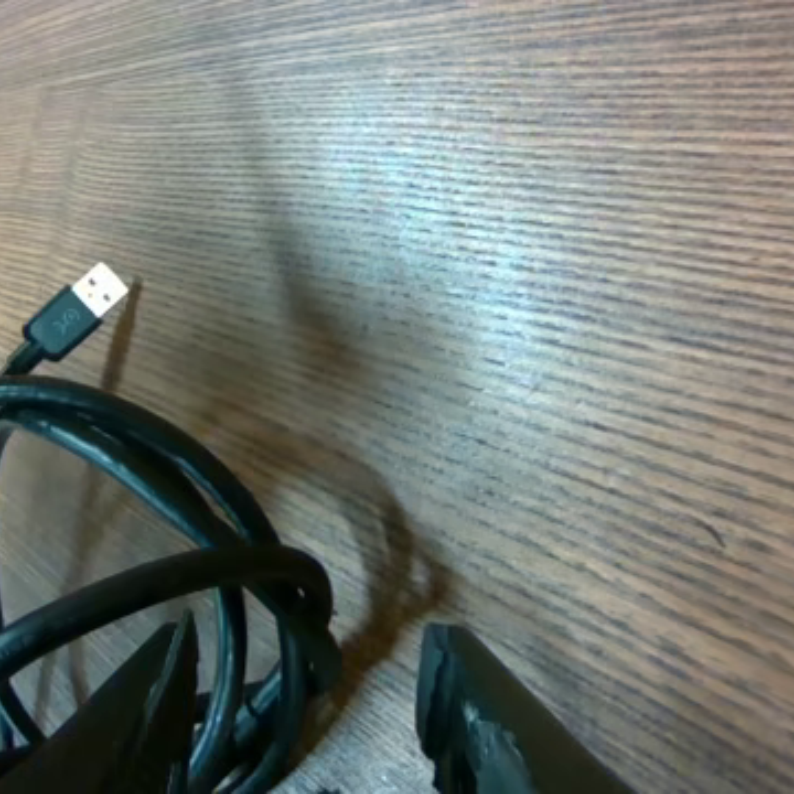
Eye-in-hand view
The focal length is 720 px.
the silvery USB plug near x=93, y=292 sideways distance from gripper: left by 7 centimeters
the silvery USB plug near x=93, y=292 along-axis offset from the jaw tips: 14 centimeters
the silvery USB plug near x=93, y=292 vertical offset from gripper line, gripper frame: up by 1 centimeter
